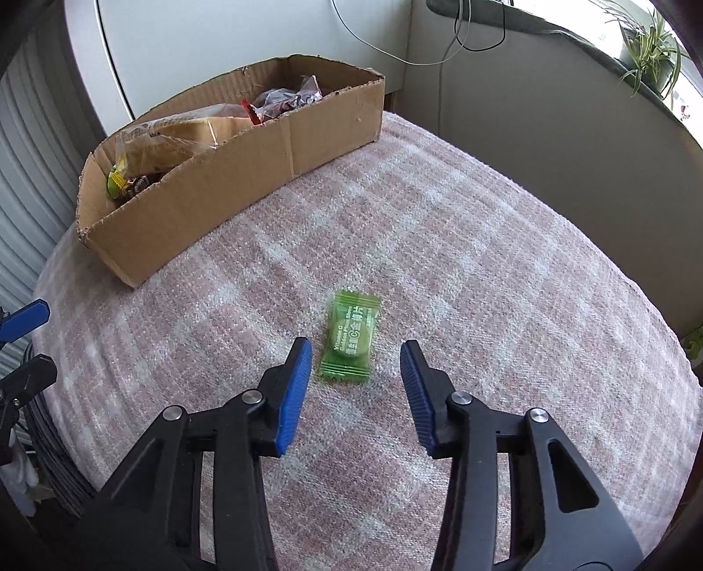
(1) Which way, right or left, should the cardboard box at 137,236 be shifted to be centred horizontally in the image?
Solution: right
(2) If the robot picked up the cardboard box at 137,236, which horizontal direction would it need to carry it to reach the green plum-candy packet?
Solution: right
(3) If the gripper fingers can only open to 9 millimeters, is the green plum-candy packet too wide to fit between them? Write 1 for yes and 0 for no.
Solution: 1
